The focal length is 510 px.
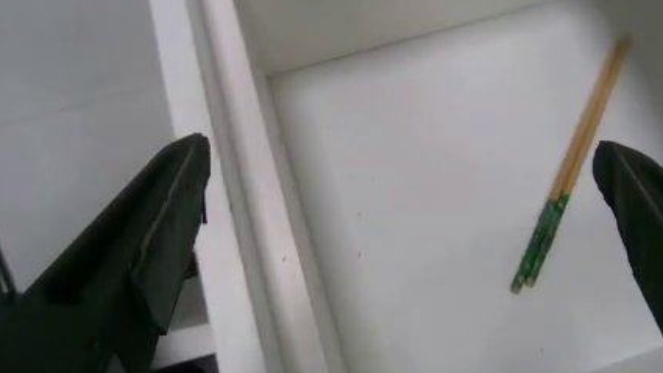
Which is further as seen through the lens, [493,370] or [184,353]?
[184,353]

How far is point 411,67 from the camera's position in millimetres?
433

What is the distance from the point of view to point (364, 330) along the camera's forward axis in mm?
365

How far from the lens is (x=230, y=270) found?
0.713 feet

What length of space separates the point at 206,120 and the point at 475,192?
0.233 meters

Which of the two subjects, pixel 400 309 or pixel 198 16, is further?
pixel 400 309

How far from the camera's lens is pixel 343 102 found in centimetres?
42.4

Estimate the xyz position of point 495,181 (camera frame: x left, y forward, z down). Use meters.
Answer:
(-0.130, 0.399, -0.004)

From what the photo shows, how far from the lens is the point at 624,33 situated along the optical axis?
428 millimetres

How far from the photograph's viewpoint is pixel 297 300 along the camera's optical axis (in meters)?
0.234

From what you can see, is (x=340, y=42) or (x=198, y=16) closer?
(x=198, y=16)

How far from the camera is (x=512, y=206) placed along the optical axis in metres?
0.391

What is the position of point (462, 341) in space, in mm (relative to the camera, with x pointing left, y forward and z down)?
(-93, 359, 109)

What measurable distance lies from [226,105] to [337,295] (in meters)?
0.168

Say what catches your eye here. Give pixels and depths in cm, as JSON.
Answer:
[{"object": "open drawer", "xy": [237, 198], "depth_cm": 24.4}]

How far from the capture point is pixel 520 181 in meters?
0.397

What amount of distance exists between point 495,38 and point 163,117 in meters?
0.635
